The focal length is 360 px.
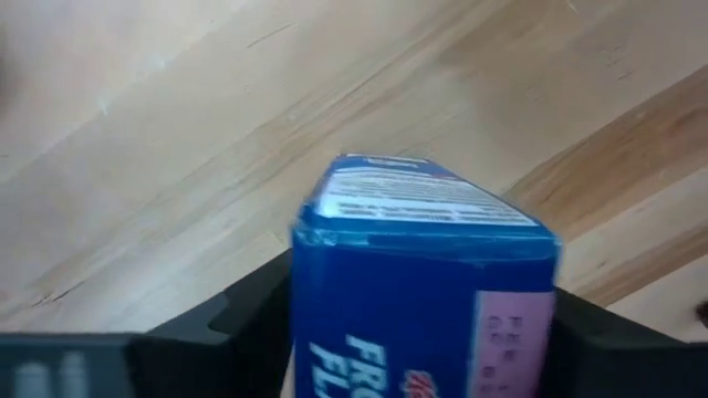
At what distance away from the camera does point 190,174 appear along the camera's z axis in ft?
0.582

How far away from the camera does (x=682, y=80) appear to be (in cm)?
16.9

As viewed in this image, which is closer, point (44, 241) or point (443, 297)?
point (443, 297)

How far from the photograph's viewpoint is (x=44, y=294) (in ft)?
0.626

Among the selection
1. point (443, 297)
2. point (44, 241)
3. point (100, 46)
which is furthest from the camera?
point (44, 241)

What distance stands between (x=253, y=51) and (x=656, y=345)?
0.563 ft

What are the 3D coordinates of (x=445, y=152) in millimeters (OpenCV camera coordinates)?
(44, -25, 175)

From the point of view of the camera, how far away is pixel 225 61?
16.6cm

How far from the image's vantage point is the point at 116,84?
168mm

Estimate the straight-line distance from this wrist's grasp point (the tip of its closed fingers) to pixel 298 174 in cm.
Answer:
8.5

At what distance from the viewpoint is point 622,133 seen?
17.4 cm

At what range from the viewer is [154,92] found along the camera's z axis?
6.64 inches

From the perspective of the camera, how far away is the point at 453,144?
6.88 inches

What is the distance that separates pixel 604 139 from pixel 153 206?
0.747 ft

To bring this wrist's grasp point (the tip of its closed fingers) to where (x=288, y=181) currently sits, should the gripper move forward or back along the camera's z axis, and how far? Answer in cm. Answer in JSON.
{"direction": "forward", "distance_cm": 6.9}

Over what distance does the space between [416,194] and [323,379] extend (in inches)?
1.82

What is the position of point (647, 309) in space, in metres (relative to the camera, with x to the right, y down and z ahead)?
(0.160, 0.058, 0.194)

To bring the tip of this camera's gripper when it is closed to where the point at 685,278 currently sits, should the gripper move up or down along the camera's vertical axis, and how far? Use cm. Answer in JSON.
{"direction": "down", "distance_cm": 2.2}

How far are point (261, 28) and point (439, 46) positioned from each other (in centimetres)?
8.2

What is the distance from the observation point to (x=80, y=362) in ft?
0.114

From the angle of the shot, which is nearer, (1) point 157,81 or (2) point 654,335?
(2) point 654,335

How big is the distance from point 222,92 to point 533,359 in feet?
0.536

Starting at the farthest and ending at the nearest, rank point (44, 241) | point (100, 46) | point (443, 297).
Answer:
point (44, 241) > point (100, 46) > point (443, 297)

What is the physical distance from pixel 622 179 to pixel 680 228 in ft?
0.141

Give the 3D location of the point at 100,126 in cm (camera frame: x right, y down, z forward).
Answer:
(-12.4, -3.7, 17.2)

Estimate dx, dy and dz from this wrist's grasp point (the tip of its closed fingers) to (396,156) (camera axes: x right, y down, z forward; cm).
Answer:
(1.0, -4.2, 6.7)

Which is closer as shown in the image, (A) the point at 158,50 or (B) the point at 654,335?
(B) the point at 654,335
